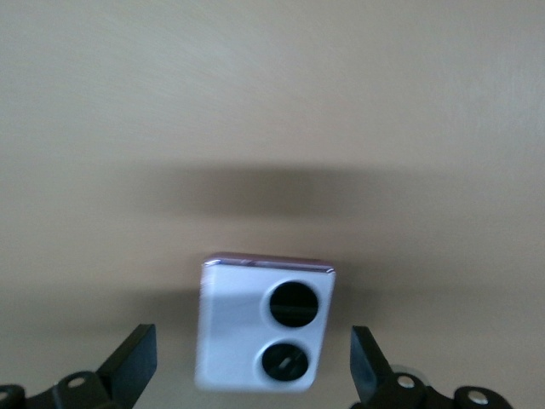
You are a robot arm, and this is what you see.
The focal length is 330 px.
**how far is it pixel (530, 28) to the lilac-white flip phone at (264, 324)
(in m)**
~0.226 m

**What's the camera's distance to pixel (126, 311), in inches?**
Estimated at 8.0 in.

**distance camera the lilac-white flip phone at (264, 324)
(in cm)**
It's 19.5 cm away.

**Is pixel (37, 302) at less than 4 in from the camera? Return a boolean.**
False

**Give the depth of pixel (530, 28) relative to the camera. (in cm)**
Its depth is about 18.4 cm.

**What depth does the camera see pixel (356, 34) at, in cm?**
17.6 cm, roughly.

